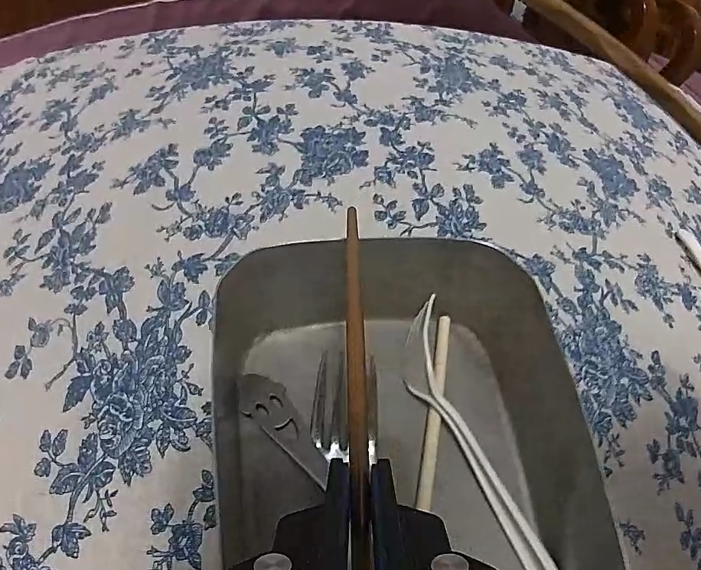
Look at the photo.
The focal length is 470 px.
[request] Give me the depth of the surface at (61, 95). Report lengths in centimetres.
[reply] It's roughly 35.9 centimetres from the lens.
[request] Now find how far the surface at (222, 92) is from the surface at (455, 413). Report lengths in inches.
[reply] Around 12.2 inches, point to point.
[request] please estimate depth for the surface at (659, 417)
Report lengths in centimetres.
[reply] Roughly 20.2 centimetres.
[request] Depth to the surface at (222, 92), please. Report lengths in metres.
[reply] Maybe 0.356 metres.
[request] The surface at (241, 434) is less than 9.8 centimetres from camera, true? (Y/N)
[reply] N
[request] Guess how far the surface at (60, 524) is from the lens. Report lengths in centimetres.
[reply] Estimated at 14.6 centimetres.
